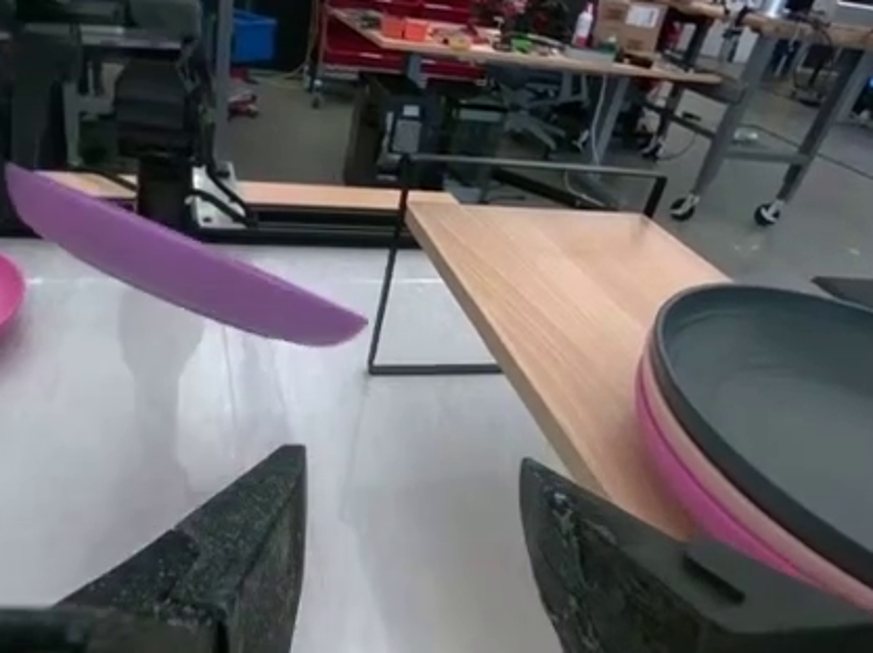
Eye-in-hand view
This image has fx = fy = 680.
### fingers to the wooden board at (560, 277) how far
About 32.3 cm

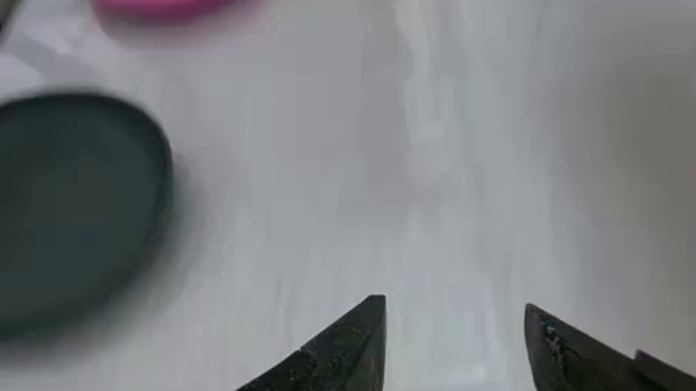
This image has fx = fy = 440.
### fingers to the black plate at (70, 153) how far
About 35.3 cm

